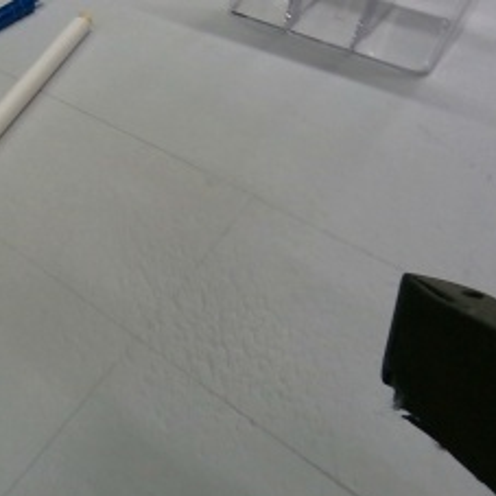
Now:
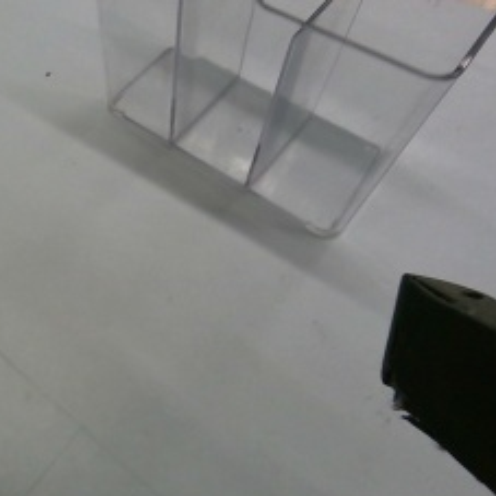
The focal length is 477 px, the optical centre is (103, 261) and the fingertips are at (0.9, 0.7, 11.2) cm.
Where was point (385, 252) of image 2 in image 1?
[466, 82]
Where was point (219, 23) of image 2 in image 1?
out of view
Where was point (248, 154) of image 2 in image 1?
[349, 30]
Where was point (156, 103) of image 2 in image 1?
[269, 5]
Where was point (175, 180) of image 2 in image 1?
[294, 51]
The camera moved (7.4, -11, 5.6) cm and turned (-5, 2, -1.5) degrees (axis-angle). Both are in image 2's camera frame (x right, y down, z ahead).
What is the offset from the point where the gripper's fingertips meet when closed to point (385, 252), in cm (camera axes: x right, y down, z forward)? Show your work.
Match in image 1: (466, 82)
Lens distortion: small
Corrected for the turn = (466, 82) rotated by (5, -2, 1.5) degrees = (458, 48)
Shift in y = 48 - 252 = -204 px
Pixels from centre = 48 - 261 = -213 px
Depth = (focal length * move down - pixels from centre * move ahead) / shift = (477 * (-11) - (-213) * 5.6) / (-204) = (-5247 - (-1192.8)) / (-204) = -4054.2 / (-204) = 19.9 cm
Right of the camera = (x - centre x) * depth / focal length = (385 - 103) * 19.9 / 477 = 11.8 cm
Down from the camera = (y - centre y) * depth / focal length = (252 - 261) * 19.9 / 477 = -0.4 cm
Offset = (right, down, depth) - fingertips = (11.8, -0.4, 19.9) - (0.9, 0.7, 11.2) = (10.9, -1.1, 8.7) cm
Between the fingers? no
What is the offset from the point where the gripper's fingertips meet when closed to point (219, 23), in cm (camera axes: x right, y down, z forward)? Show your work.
Match in image 1: out of view, so can't triangulate
Estimated depth ~ 17.6 cm
Right of the camera = (x - centre x) * depth / focal length = (219 - 103) * 17.6 / 477 = 4.3 cm
Down from the camera = (y - centre y) * depth / focal length = (23 - 261) * 17.6 / 477 = -8.8 cm
Offset = (right, down, depth) - fingertips = (4.3, -8.8, 17.6) - (0.9, 0.7, 11.2) = (3.4, -9.5, 6.4) cm
Between the fingers? no
